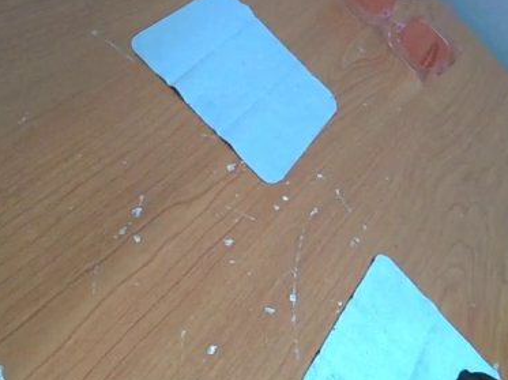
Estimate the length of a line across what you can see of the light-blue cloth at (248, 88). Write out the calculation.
Physical span ≈ 14.0 cm
Opposite edges: (174, 12), (306, 146)
Apparent span = √((306 - 174)² + (146 - 12)²) = 188 px
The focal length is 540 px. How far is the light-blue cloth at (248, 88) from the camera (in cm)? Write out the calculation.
Distance from the camera = focal length × physical span / apparent span = 540 × 14.0 / 188 = 40.2 cm
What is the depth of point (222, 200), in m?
0.333
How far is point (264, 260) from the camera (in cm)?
32.7
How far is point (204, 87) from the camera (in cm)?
37.2
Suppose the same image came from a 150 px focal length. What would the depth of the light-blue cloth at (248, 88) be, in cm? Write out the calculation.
Distance from the camera = focal length × physical span / apparent span = 150 × 14.0 / 188 = 11.2 cm
